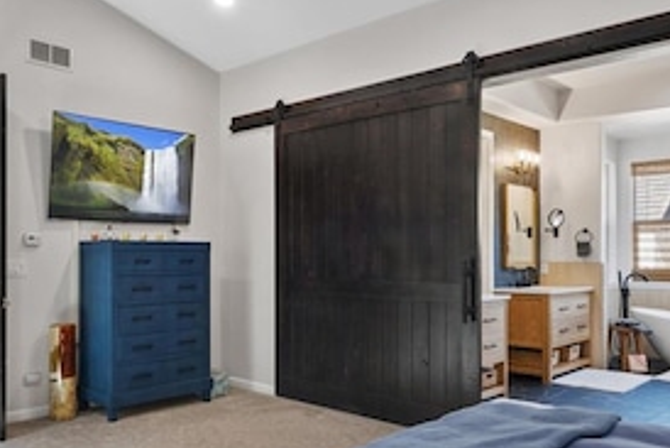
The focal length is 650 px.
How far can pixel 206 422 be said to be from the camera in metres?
4.54

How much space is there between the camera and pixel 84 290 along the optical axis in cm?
478

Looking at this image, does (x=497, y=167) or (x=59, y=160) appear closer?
(x=59, y=160)

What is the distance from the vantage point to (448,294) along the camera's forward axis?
4583 millimetres

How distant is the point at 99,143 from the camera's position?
16.2 feet

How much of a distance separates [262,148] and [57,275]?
2107 mm

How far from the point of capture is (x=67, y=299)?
15.6 feet

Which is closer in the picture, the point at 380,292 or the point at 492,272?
the point at 380,292

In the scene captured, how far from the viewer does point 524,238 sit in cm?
768

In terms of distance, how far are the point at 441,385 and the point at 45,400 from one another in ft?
9.48

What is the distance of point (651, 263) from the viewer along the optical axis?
28.7ft

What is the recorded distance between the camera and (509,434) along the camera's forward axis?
208 cm

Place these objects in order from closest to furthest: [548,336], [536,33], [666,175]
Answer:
[536,33] → [548,336] → [666,175]

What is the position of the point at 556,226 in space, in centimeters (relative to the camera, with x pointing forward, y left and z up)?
(795, -238, -8)

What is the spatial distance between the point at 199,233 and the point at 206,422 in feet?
6.15

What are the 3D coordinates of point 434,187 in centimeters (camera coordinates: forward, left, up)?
(471, -62, 23)

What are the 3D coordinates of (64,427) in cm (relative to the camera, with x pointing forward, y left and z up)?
(420, 190, -143)

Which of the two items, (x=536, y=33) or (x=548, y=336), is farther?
(x=548, y=336)

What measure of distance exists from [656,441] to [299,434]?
102 inches

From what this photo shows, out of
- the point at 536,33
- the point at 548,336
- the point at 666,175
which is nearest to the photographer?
the point at 536,33

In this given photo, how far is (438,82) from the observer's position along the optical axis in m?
4.75

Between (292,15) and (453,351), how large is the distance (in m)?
2.72

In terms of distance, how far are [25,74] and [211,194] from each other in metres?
2.00
